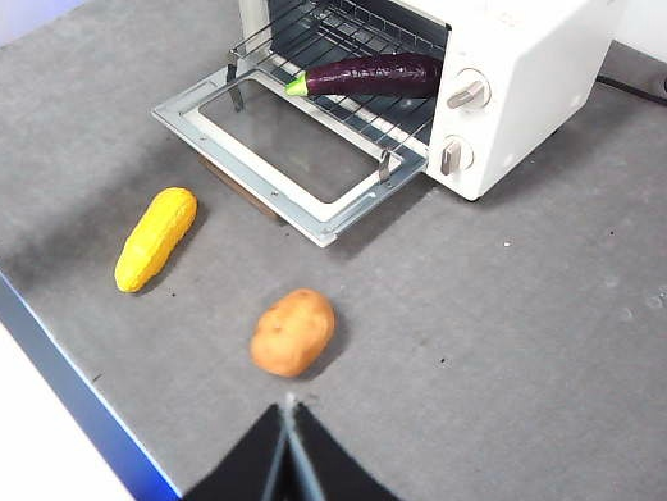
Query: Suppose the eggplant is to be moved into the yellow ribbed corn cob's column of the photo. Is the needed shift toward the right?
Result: No
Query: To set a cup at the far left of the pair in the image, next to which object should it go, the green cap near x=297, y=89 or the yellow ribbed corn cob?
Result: The yellow ribbed corn cob
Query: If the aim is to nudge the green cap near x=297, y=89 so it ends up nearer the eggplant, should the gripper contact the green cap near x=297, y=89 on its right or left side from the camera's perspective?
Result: Left
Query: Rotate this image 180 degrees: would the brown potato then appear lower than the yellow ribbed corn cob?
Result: No
